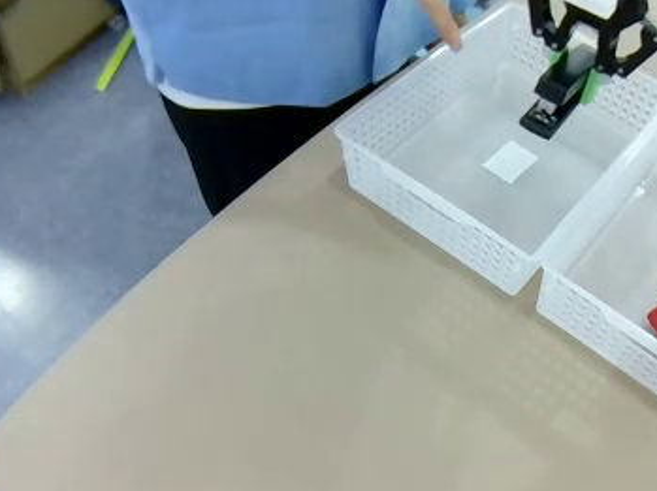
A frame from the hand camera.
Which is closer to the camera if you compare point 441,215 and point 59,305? point 441,215
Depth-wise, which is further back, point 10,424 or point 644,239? point 644,239
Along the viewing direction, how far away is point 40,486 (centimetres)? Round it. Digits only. 49
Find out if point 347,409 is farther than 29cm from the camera yes
